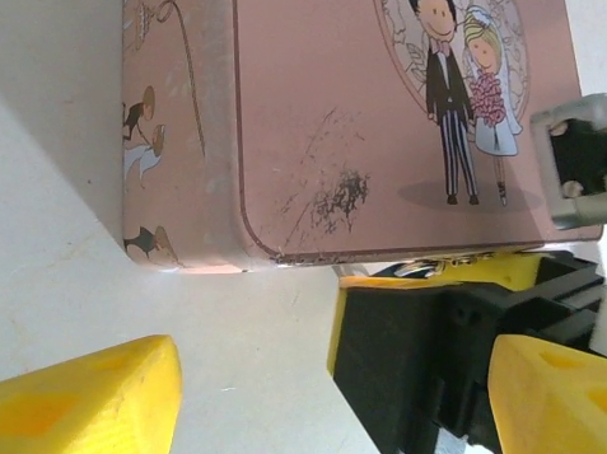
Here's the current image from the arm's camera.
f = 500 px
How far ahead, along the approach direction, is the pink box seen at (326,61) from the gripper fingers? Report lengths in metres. 0.090 m.
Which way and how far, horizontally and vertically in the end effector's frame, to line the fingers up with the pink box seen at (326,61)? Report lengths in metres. Left 0.002 m, then up 0.035 m.
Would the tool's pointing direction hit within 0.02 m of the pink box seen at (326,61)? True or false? False.
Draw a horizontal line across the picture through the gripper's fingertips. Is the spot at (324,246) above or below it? Above.
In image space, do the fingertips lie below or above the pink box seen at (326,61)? Below.
